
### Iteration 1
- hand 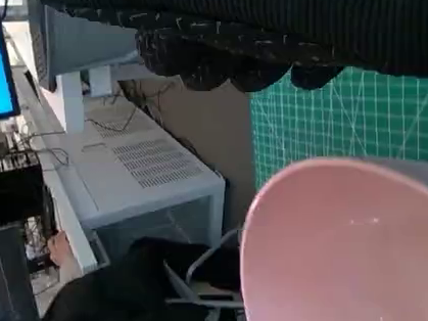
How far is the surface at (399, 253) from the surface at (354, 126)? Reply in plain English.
Between the surface at (399, 253) and the surface at (354, 126), the distance is 6.1 inches.
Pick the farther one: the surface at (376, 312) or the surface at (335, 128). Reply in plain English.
Between the surface at (376, 312) and the surface at (335, 128), the greater distance from the camera belongs to the surface at (335, 128).
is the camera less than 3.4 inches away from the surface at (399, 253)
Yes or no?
No
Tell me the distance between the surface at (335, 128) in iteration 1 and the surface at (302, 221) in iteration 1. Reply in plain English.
The 3D distance between the surface at (335, 128) in iteration 1 and the surface at (302, 221) in iteration 1 comes to 6.6 inches.

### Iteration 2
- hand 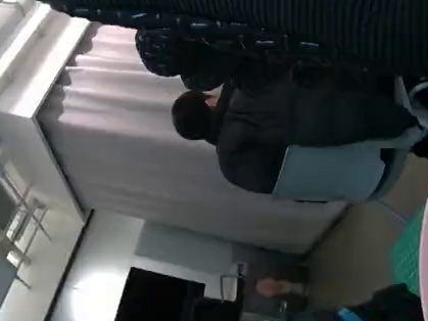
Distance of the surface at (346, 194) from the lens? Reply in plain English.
The z-distance from the camera to the surface at (346, 194) is 52.7 inches.
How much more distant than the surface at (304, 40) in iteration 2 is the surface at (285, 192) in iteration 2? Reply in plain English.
Along the optical axis, the surface at (285, 192) in iteration 2 is offset behind the surface at (304, 40) in iteration 2 by 48.9 inches.
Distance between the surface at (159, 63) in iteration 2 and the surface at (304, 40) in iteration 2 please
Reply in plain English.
The distance of the surface at (159, 63) in iteration 2 from the surface at (304, 40) in iteration 2 is about 1.7 inches.
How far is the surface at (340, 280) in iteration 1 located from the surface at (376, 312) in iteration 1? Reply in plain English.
The straight-line distance between the surface at (340, 280) in iteration 1 and the surface at (376, 312) in iteration 1 is 0.8 inches.
